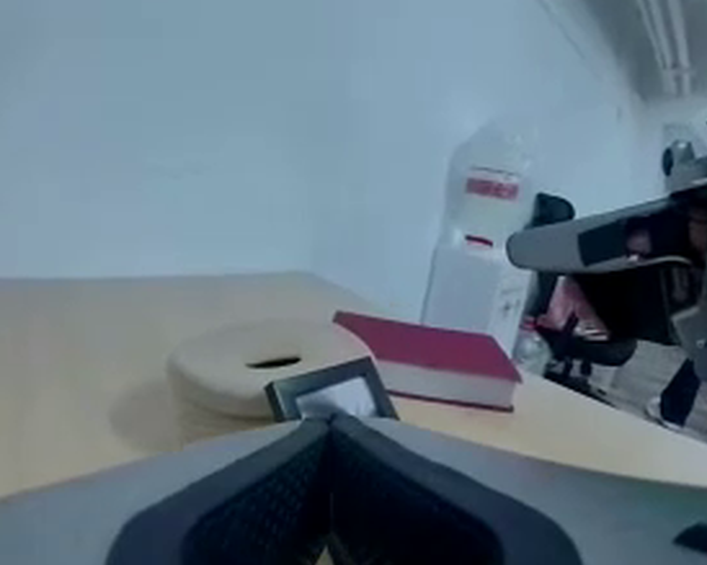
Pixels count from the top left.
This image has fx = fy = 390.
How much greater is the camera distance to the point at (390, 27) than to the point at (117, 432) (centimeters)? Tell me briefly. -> By about 71.8 centimetres.
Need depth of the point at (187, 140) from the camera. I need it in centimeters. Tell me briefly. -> Depth: 77.0 centimetres.
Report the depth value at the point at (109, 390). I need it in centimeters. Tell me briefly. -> Around 39.9 centimetres.
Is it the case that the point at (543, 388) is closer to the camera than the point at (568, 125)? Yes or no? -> yes
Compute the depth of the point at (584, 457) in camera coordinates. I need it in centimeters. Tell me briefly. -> Estimated at 43.9 centimetres.
